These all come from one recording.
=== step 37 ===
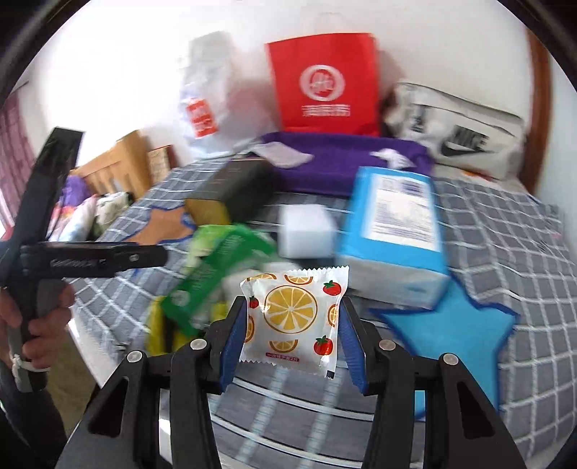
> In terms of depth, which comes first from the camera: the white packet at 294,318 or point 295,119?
The white packet at 294,318
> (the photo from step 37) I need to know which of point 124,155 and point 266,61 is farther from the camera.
Point 124,155
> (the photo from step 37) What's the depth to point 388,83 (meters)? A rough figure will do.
0.41 m
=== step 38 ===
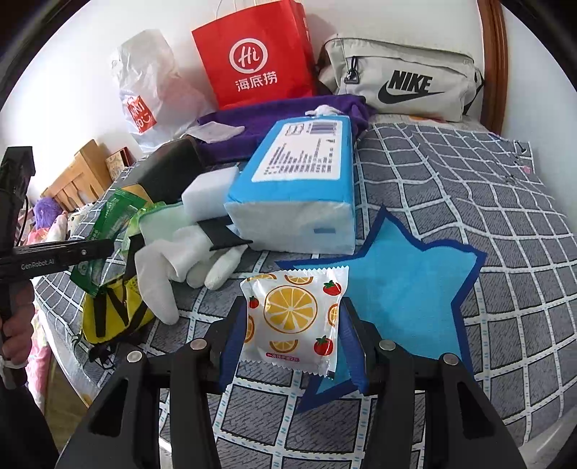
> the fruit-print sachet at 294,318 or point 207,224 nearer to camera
The fruit-print sachet at 294,318
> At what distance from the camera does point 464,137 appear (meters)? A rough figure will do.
0.27 m
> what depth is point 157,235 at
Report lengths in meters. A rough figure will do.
0.20 m
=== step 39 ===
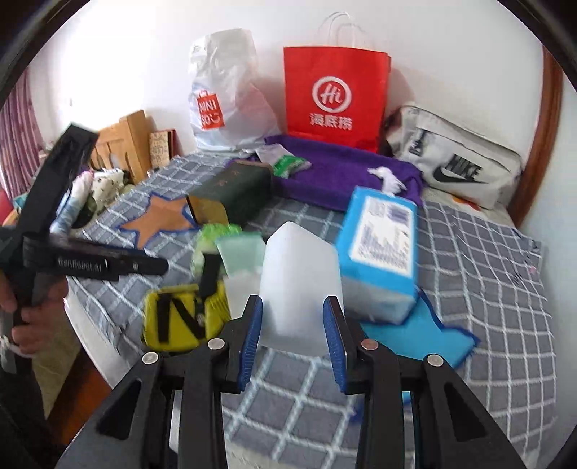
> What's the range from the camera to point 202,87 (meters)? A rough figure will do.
0.39 m
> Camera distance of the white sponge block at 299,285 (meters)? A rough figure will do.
0.13 m
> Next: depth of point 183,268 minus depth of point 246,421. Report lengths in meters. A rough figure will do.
0.12 m
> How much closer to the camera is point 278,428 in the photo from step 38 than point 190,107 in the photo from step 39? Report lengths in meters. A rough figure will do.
0.38 m
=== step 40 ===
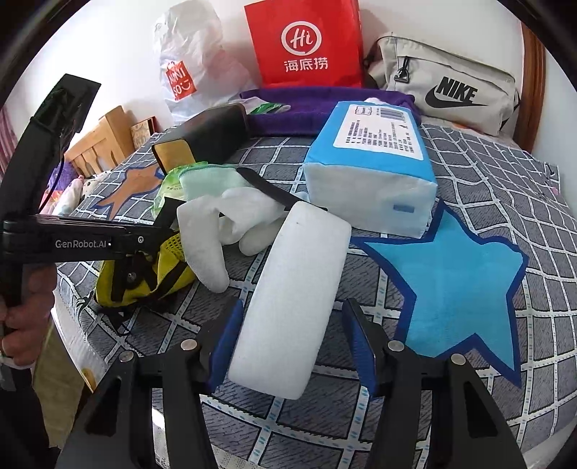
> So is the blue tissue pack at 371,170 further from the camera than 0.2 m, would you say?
No
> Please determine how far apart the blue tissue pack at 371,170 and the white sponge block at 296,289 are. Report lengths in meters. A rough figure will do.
0.08 m
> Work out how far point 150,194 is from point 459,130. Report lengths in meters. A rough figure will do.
0.53 m
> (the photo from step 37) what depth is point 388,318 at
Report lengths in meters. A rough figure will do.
0.17 m
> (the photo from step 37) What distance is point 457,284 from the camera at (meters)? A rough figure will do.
0.18 m
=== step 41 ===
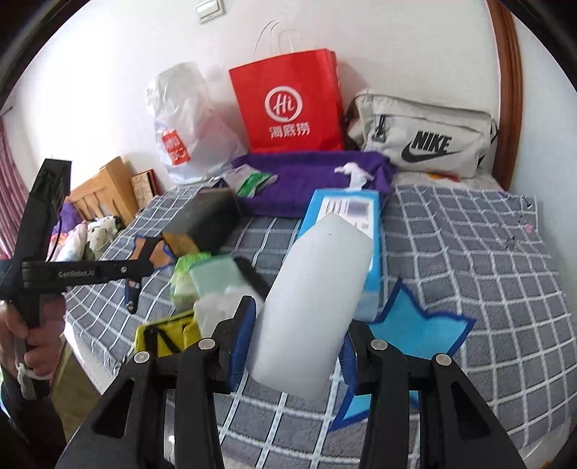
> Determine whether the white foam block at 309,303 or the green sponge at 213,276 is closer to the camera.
The white foam block
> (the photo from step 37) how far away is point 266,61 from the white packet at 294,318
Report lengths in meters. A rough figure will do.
0.64 m
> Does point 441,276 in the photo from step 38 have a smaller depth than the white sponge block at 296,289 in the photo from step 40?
No
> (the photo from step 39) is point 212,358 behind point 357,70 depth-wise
No
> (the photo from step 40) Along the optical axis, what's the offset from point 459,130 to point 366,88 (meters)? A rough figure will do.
0.08 m
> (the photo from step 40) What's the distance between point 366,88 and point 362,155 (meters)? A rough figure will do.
0.39 m
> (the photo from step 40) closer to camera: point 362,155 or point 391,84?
Point 362,155
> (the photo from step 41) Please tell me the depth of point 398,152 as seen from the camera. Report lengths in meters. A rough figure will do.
0.40 m
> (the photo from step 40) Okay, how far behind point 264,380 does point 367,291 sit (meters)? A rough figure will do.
0.05 m
